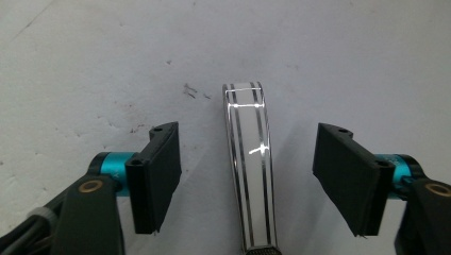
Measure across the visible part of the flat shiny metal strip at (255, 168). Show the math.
Physical span ≈ 1.6 cm
Opposite edges: (233, 171), (271, 167)
Span in the image = √((271 − 233)² + (171 − 167)²) = 38 px
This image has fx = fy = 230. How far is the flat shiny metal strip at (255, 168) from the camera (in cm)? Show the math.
Depth = focal length × physical span ÷ span in the image = 230 × 1.6 ÷ 38 = 9.7 cm
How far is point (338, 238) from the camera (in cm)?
10.5
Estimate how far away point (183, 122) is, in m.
0.117
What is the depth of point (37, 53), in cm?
12.6
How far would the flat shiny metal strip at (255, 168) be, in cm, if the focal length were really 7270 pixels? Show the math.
Depth = focal length × physical span ÷ span in the image = 7270 × 1.6 ÷ 38 = 306.1 cm
